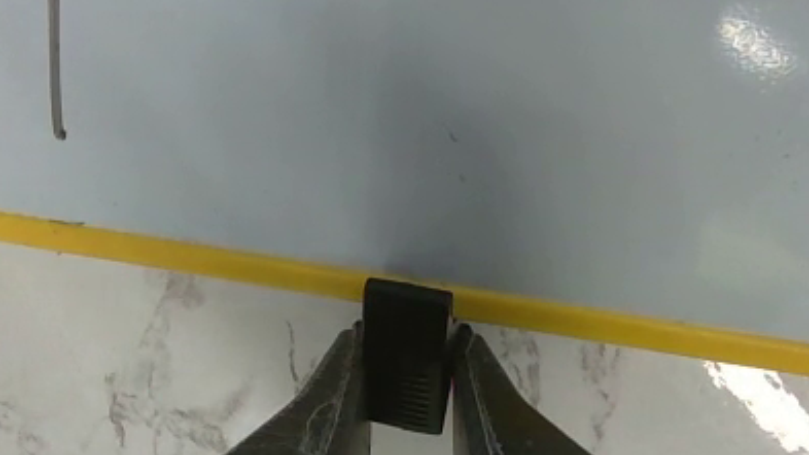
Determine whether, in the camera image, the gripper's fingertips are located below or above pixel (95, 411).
Above

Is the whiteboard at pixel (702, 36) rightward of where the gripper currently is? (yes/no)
Yes

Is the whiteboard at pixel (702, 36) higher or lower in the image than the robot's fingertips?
Higher

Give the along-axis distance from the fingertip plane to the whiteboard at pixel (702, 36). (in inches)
1.6 in

